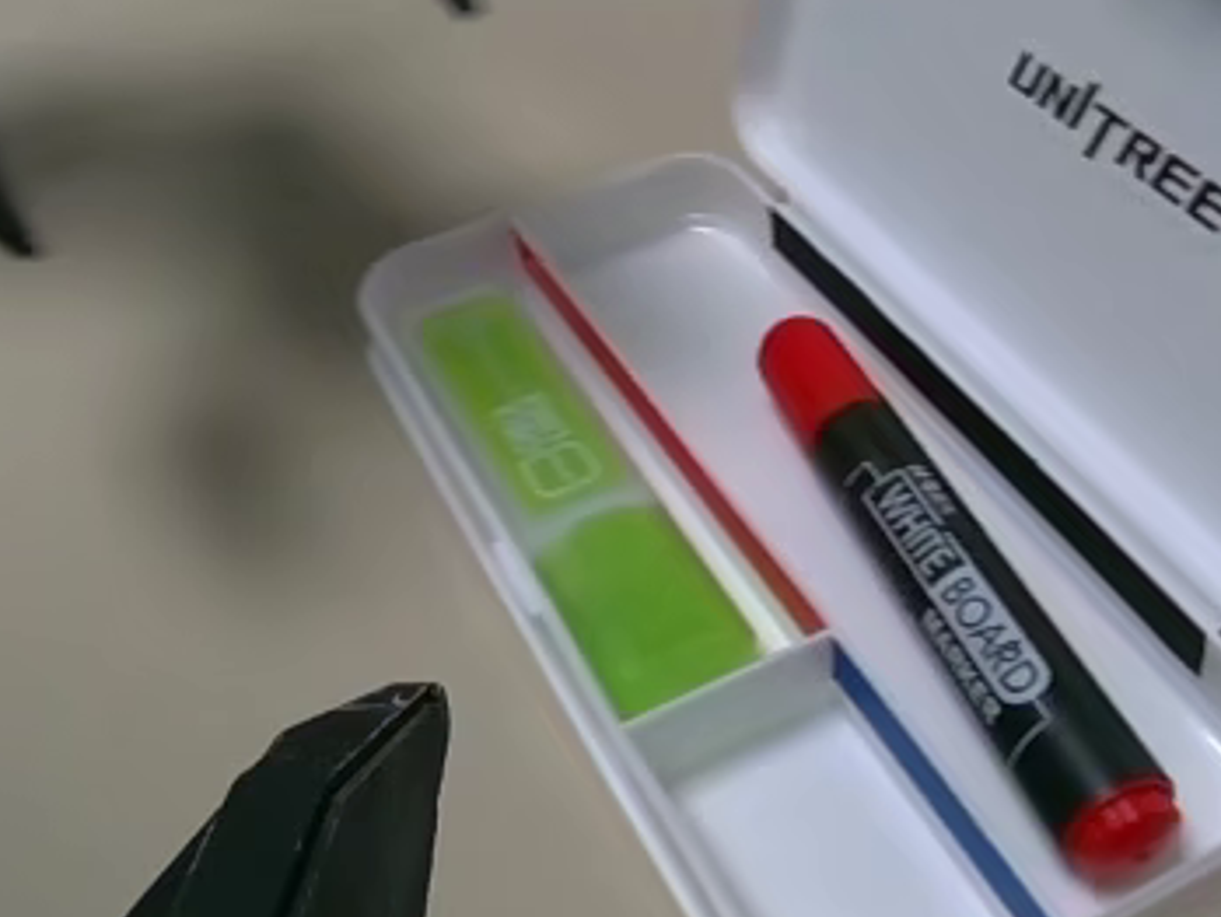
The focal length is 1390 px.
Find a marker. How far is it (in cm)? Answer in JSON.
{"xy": [1065, 743], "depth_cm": 18.8}
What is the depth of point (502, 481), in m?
0.235
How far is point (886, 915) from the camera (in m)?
0.186
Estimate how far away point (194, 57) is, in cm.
36.2
